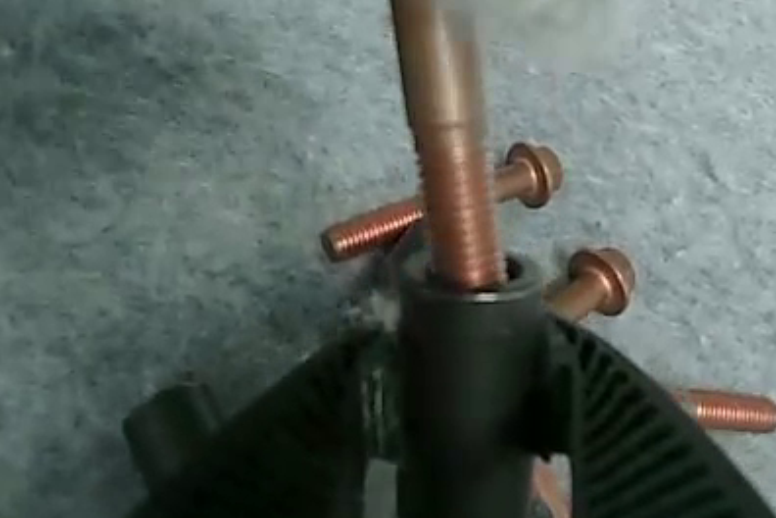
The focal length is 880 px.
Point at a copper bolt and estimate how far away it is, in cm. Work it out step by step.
Location: (600, 275)
Edge pixels: (569, 273), (628, 304)
Size in the image = √((628 − 569)² + (304 − 273)²) = 67 px
Real size ≈ 1.8 cm
Depth = focal length × real size ÷ size in the image = 880 × 1.8 ÷ 67 = 23.6 cm
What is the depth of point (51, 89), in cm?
23.5
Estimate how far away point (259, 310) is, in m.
0.210
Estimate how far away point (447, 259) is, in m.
0.113
